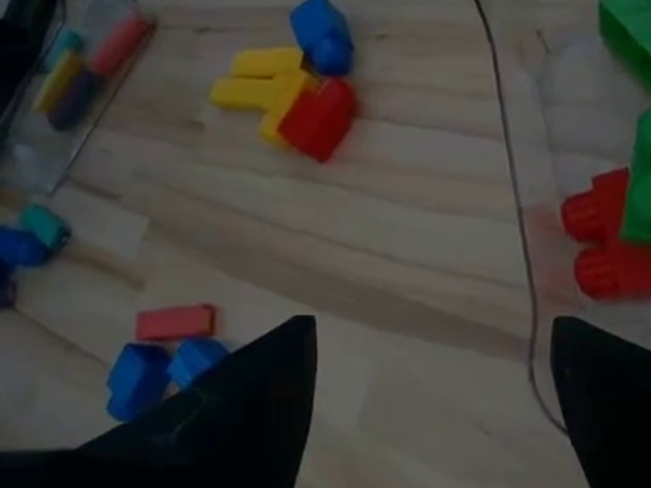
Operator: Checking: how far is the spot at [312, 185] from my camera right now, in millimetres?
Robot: 427 mm
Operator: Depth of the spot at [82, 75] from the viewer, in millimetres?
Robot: 617 mm
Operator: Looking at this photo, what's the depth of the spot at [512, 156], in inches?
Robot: 13.4 in
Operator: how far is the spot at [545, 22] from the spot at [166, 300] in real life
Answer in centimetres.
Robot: 36.8 cm
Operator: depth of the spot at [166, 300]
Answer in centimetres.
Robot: 49.0 cm
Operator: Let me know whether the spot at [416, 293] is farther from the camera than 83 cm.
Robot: no
